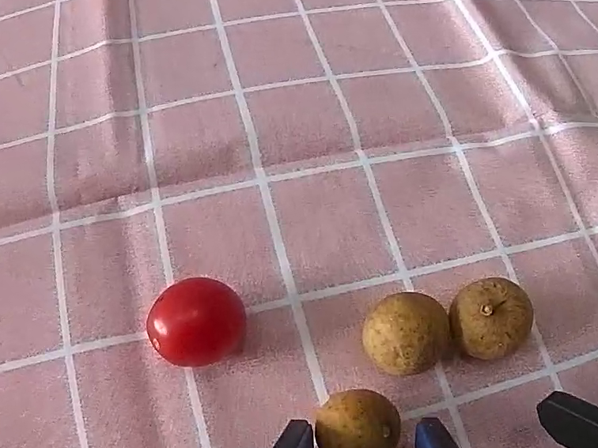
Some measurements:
Is the width of the cherry tomato at (196, 323) above 7cm? Answer yes or no. -> no
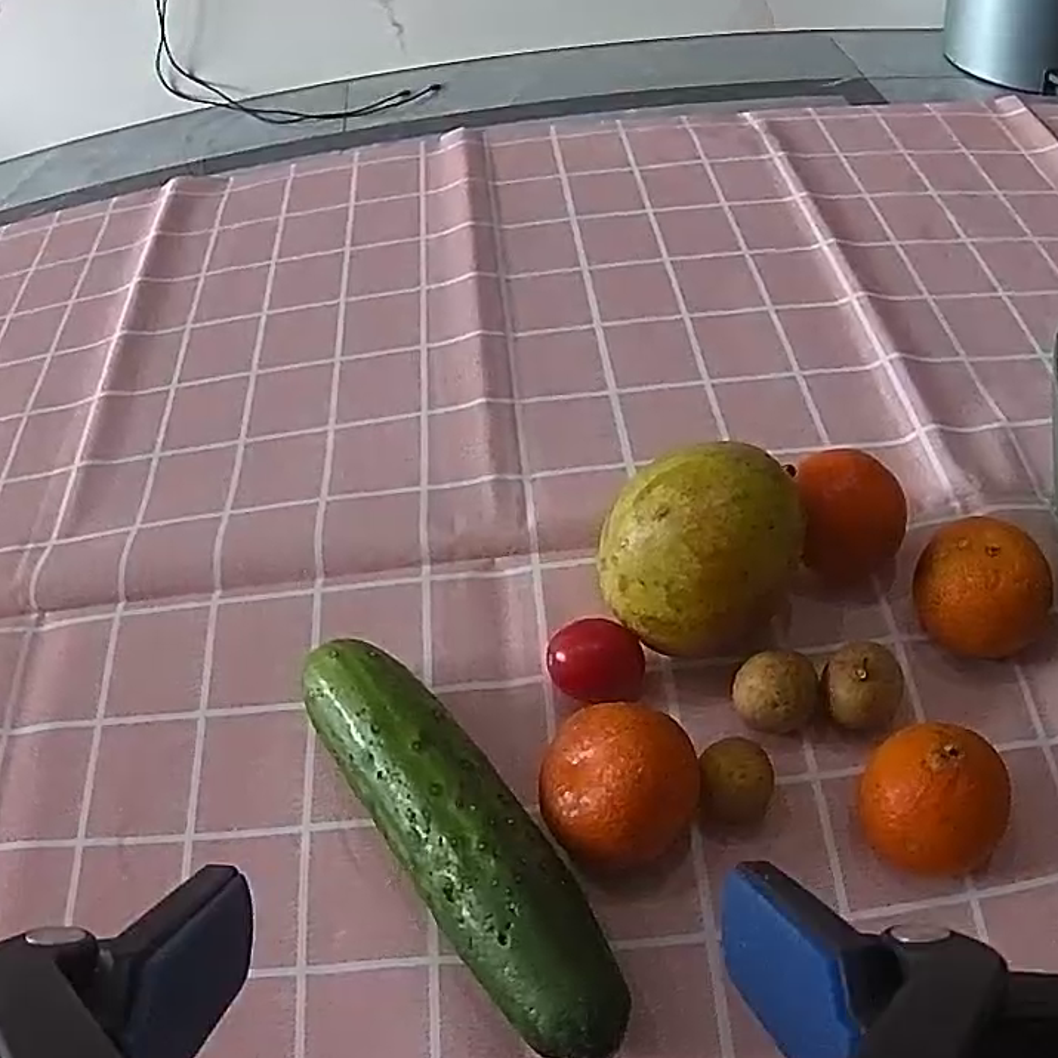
Is the width of the cucumber at (475, 853) above 7cm? Answer yes or no. -> no
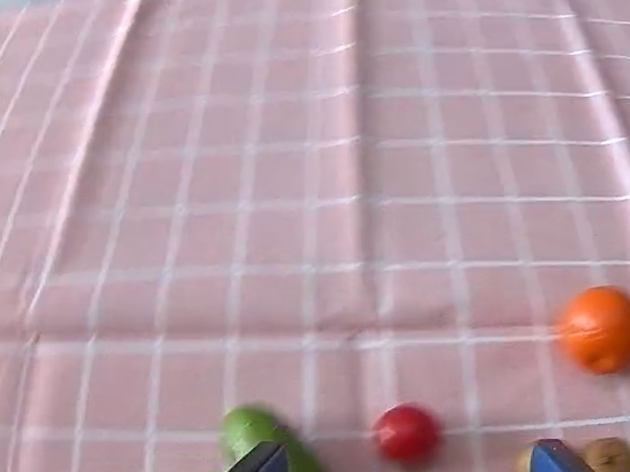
Is the width of the small red tomato at (405, 435) above 5cm? Answer yes or no. -> no
